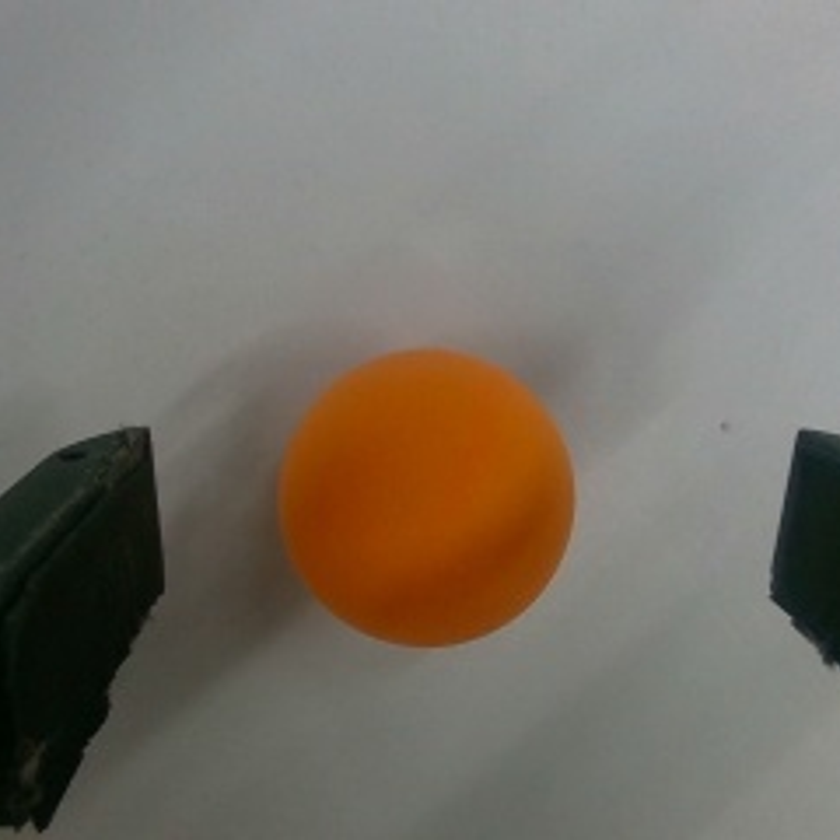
Would the orange ball make it through a 0.024 m-wide passage? Answer yes or no.
Answer:
no
What's the depth to the orange ball? A rough figure will do. Tell me briefly.
Answer:
Close to 0.10 m.
